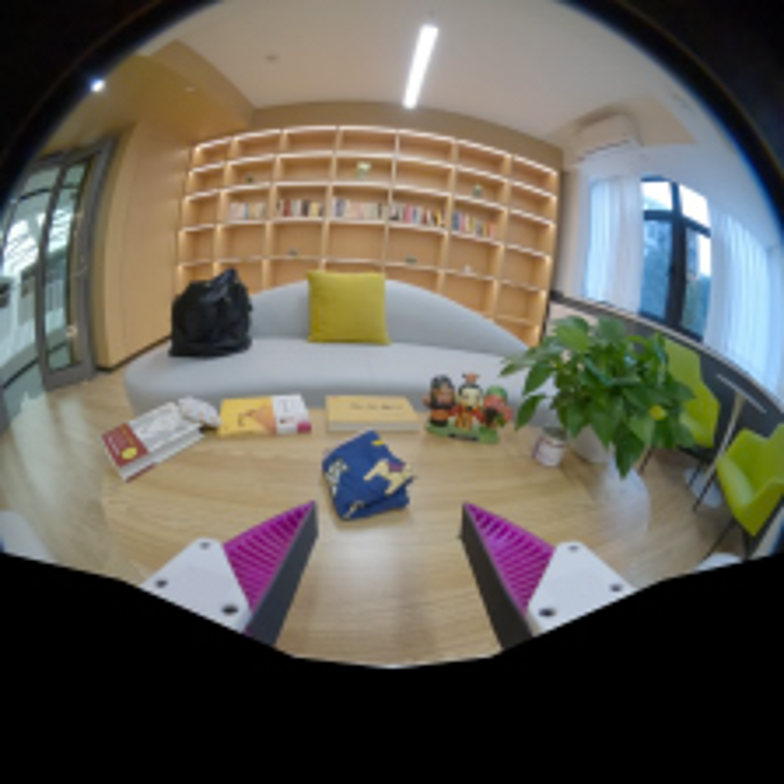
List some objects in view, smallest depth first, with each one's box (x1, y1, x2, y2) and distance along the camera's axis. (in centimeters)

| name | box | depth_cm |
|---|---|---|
| folded blue cloth | [322, 430, 413, 518] | 45.7 |
| red and white book | [102, 402, 203, 480] | 47.1 |
| green potted plant | [500, 315, 693, 476] | 49.1 |
| white jar | [532, 427, 567, 466] | 58.1 |
| colorful cartoon figurine | [483, 385, 514, 430] | 66.0 |
| colorful cartoon figurine | [455, 374, 483, 430] | 66.2 |
| colorful cartoon figurine | [424, 374, 455, 427] | 66.5 |
| yellow and white book | [326, 396, 424, 430] | 68.7 |
| black leather bag | [168, 270, 252, 357] | 101.9 |
| yellow pillow | [308, 270, 388, 343] | 145.7 |
| grey sofa | [126, 280, 525, 413] | 165.1 |
| wooden bookshelf | [175, 126, 560, 343] | 272.0 |

